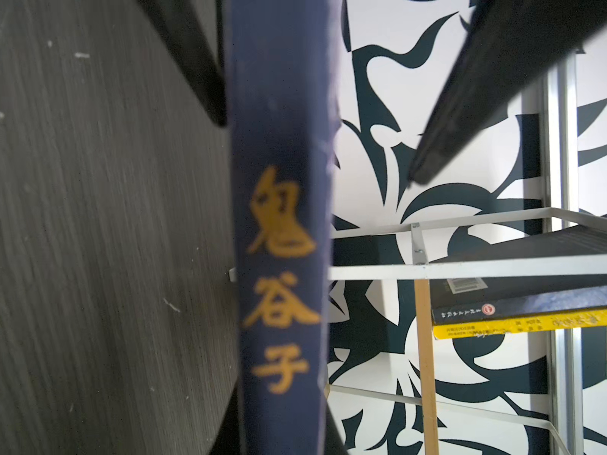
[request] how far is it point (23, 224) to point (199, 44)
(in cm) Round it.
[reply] That's roughly 15 centimetres.
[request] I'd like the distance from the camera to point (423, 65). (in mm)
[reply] About 456 millimetres.
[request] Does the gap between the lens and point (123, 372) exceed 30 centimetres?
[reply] No.
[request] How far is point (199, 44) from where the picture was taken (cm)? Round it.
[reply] Depth: 7 centimetres.
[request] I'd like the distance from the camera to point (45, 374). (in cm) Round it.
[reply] Roughly 14 centimetres.
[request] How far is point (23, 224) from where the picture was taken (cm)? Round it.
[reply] Maybe 13 centimetres.
